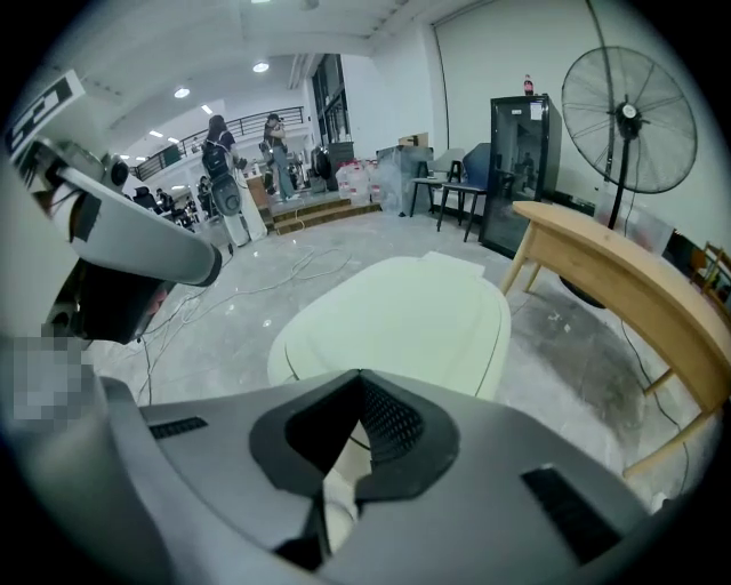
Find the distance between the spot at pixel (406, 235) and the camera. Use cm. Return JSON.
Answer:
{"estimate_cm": 144.8}
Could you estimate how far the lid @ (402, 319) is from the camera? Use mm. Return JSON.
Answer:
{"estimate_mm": 153}
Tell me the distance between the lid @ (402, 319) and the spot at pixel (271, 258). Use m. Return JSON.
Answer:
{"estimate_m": 1.513}
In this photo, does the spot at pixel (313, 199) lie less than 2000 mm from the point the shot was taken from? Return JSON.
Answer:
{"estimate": false}
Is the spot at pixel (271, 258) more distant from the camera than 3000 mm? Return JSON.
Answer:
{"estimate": false}
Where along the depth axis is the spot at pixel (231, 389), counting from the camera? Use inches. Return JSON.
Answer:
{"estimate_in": 19.6}
